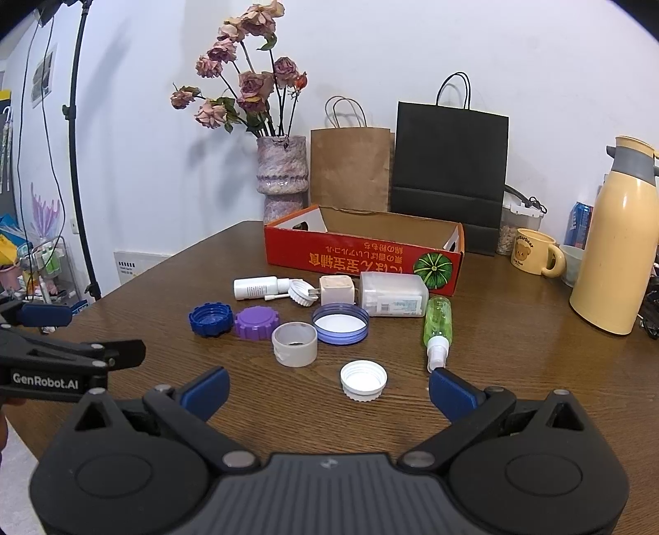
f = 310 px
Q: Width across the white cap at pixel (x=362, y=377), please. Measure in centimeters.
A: 4.0 centimeters
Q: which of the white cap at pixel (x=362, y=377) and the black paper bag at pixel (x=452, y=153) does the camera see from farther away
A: the black paper bag
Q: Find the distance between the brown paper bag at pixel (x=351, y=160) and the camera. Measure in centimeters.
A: 69.3 centimeters
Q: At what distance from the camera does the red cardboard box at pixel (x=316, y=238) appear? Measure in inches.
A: 19.2 inches
